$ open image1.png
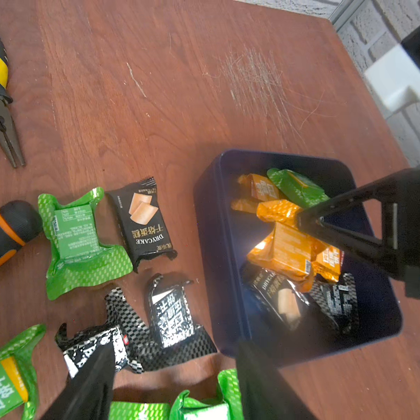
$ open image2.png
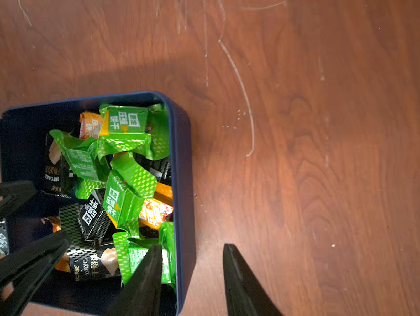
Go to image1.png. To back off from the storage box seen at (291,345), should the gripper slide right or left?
left
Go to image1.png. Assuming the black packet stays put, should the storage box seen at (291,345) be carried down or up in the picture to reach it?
up
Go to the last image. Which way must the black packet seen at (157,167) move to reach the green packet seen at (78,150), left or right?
left
